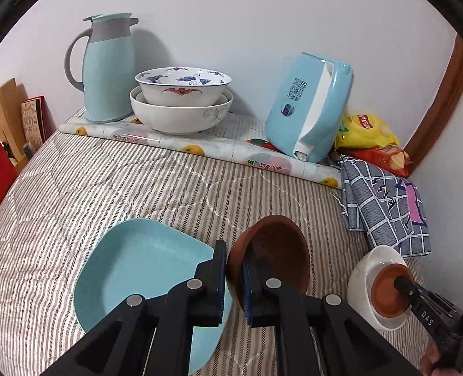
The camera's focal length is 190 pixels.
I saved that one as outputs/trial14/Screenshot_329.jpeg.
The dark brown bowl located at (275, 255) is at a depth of 12.2 centimetres.
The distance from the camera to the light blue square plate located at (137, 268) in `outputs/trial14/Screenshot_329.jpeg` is 17.2 centimetres.
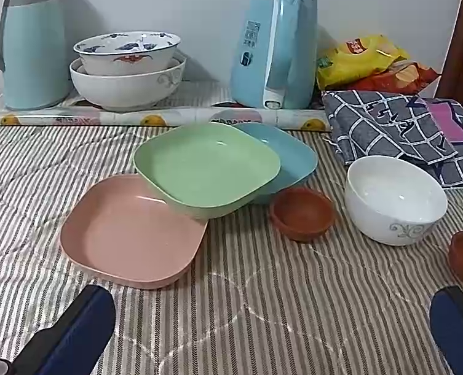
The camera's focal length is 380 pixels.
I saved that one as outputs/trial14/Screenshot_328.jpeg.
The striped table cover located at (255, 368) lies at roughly 28.1 centimetres from the camera.
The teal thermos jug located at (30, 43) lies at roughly 51.8 centimetres from the camera.
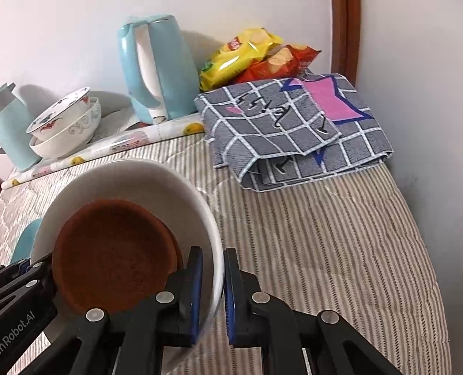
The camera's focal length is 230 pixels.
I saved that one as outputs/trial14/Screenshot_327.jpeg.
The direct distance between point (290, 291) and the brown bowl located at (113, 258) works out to 17.3 centimetres.
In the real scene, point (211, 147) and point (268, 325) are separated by 28.1 centimetres, point to point.
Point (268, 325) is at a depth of 6.3 centimetres.
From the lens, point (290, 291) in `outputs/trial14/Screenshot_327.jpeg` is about 20.7 centimetres away.
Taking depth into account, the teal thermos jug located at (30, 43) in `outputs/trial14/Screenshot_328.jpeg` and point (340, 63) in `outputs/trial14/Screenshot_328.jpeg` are 53.1 centimetres apart.
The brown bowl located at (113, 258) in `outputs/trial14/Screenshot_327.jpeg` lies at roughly 11.5 centimetres from the camera.
